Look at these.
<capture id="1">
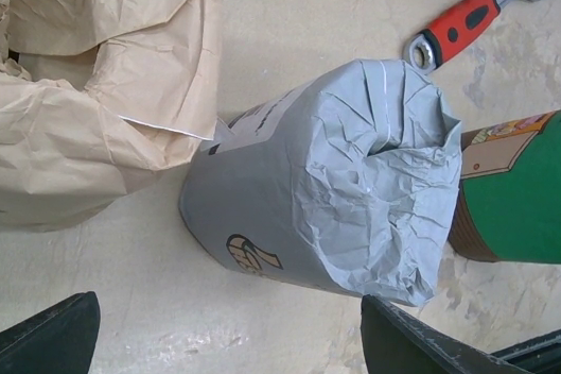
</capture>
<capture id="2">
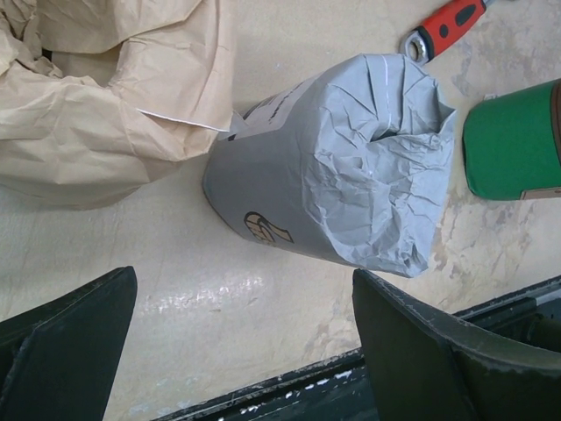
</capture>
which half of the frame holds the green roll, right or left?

right

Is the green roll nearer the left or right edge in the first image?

right

